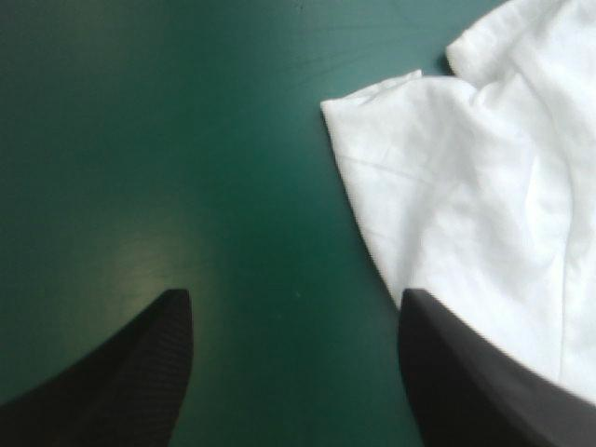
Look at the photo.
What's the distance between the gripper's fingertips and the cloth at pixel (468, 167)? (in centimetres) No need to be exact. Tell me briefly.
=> I'd put it at 12 centimetres.
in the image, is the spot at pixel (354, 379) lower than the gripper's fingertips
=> Yes.
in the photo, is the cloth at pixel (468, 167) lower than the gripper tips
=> No.
